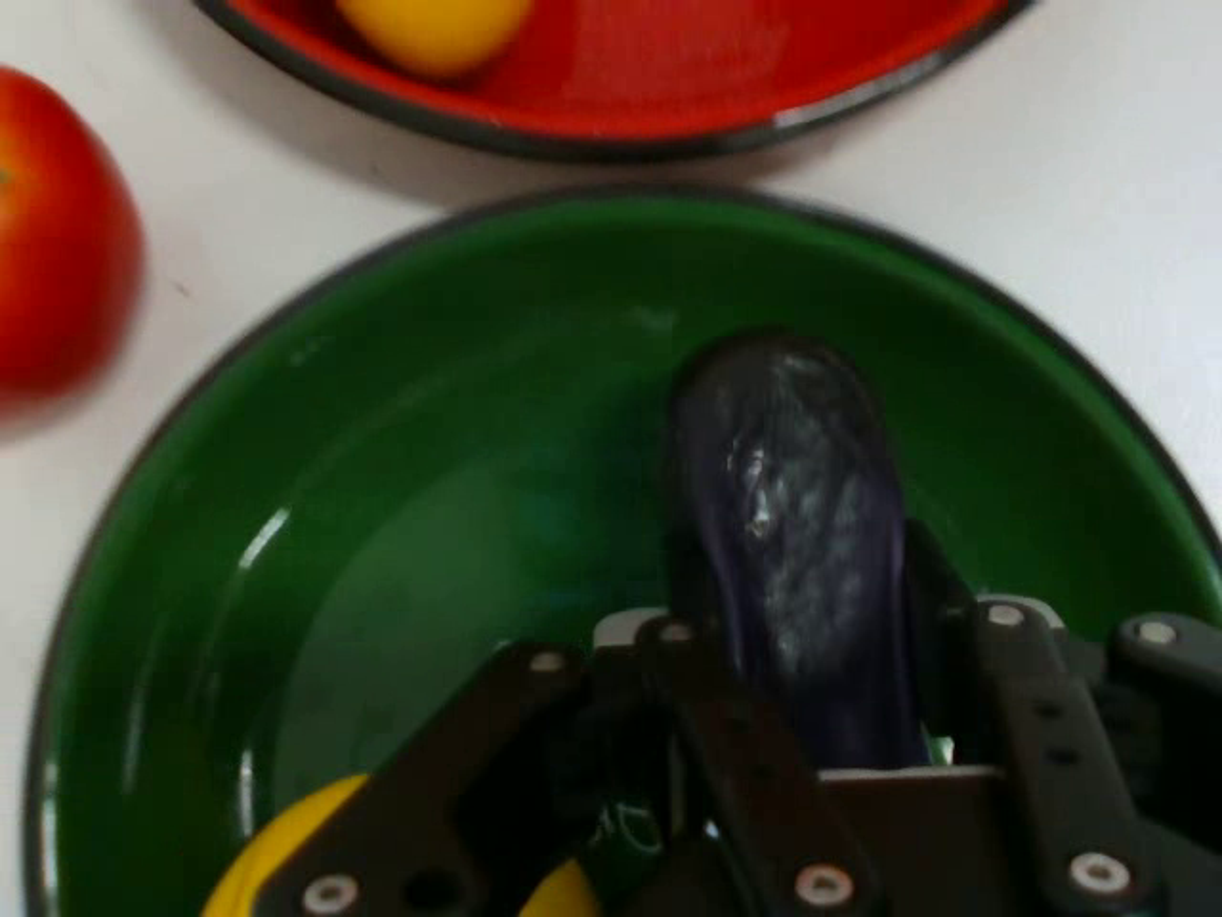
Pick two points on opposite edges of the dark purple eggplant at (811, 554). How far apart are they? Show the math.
Physical size ≈ 3.1 cm
Opposite edges: (710, 569), (903, 541)
Size in the image = sqrt((903 - 710)^2 + (569 - 541)^2) = 195 px
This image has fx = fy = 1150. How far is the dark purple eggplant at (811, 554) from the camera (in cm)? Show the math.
Distance from the camera = focal length * physical size / size in the image = 1150 * 3.1 / 195 = 18.3 cm
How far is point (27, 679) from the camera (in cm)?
23.8
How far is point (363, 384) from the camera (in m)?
0.230
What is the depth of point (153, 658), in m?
0.222
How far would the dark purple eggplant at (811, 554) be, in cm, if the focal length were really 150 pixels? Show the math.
Distance from the camera = focal length * physical size / size in the image = 150 * 3.1 / 195 = 2.4 cm
